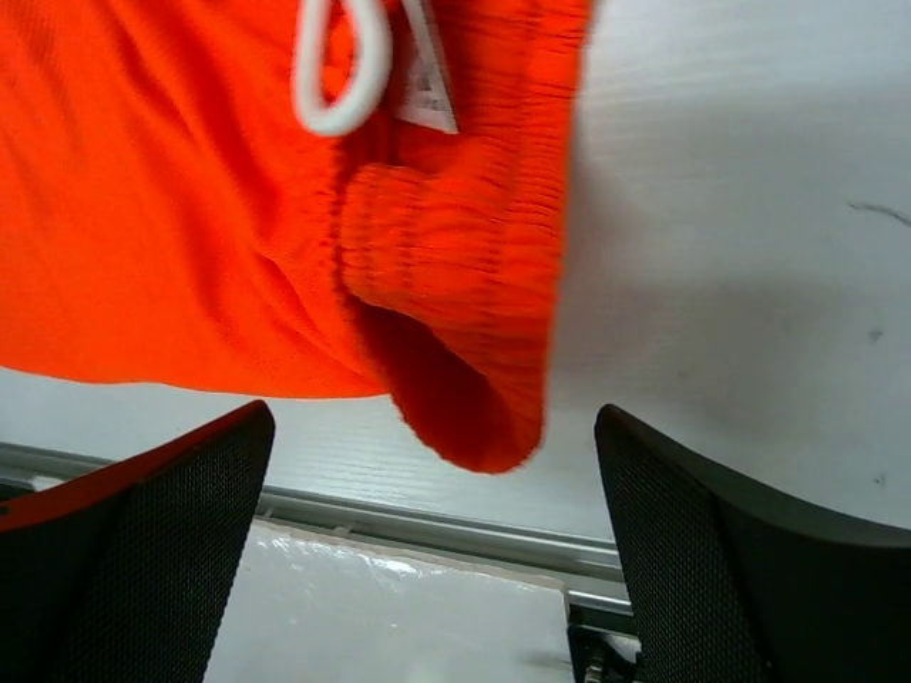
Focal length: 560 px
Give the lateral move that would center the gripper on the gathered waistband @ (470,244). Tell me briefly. Just about 1.0 cm right.
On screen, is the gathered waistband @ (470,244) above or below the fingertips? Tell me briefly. The gathered waistband @ (470,244) appears above the fingertips in the frame.
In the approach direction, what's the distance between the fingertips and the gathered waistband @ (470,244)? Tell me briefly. 4.3 cm more.
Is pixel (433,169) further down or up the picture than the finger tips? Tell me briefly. Pixel (433,169) is further up in the picture.
